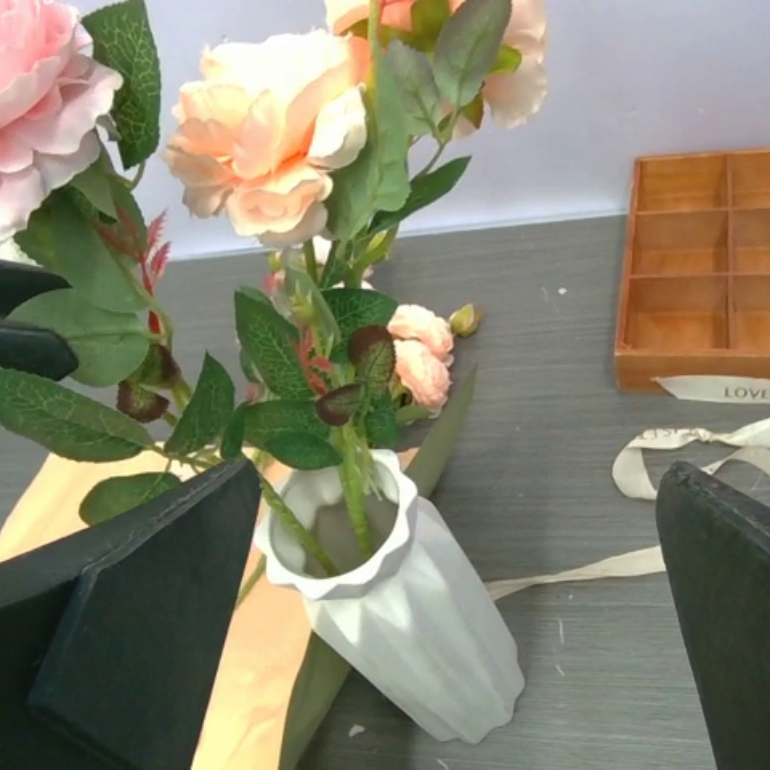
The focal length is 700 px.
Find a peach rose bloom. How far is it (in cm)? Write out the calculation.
Pixel: (271, 111)
Edge pixels: (183, 86), (353, 159)
Size in pixels = sqrt((353 - 183)**2 + (159 - 86)**2) = 185 px
Physical size ~ 5.3 cm
Distance = focal length * physical size / size in pixels = 700 * 5.3 / 185 = 20.1 cm
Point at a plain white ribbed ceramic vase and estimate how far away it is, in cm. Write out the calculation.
Pixel: (405, 616)
Edge pixels: (339, 653), (466, 559)
Size in pixels = sqrt((466 - 339)**2 + (653 - 559)**2) = 158 px
Physical size ~ 7.1 cm
Distance = focal length * physical size / size in pixels = 700 * 7.1 / 158 = 31.5 cm
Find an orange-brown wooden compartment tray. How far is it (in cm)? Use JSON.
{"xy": [749, 303], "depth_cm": 58.8}
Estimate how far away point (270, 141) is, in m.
0.202
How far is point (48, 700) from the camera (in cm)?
7.6
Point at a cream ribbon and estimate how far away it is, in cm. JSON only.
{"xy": [764, 433], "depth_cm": 51.4}
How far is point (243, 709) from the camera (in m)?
0.482
